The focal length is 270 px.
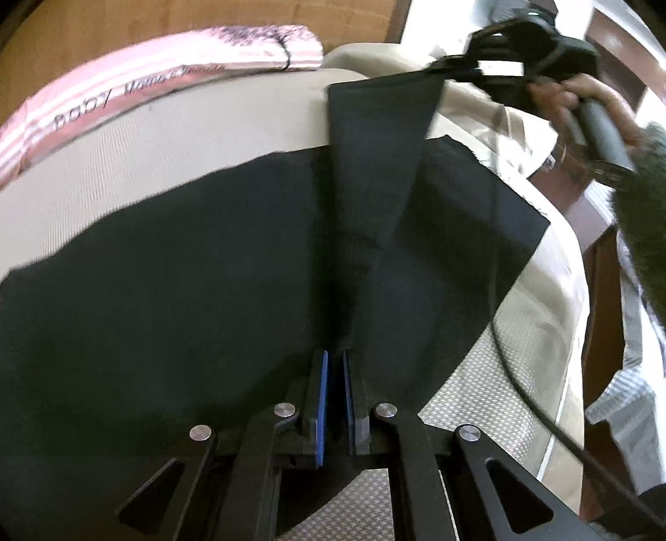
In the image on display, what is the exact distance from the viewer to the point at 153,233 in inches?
6.04

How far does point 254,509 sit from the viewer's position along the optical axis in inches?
1.45

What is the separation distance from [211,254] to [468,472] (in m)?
0.162

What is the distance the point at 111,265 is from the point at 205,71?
358 millimetres

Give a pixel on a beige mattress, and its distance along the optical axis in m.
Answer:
[199, 134], 0.238 m

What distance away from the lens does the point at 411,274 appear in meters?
0.173

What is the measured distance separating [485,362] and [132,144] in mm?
383

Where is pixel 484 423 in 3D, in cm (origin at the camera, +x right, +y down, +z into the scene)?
(8.9, 8.8, 12.2)

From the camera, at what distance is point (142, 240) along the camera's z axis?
0.149 m

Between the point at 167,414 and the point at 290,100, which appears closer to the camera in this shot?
the point at 167,414

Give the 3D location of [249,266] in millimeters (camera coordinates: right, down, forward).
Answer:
(-48, -3, 153)

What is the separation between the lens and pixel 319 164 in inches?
8.71

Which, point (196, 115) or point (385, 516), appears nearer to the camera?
point (385, 516)

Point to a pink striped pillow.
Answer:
[155, 81]

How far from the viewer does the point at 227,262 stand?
152 mm

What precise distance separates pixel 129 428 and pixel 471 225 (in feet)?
0.935

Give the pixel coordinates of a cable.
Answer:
(508, 367)

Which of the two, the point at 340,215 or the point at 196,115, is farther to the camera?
the point at 196,115

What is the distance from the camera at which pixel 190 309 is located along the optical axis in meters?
0.131

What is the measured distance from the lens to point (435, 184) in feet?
0.798
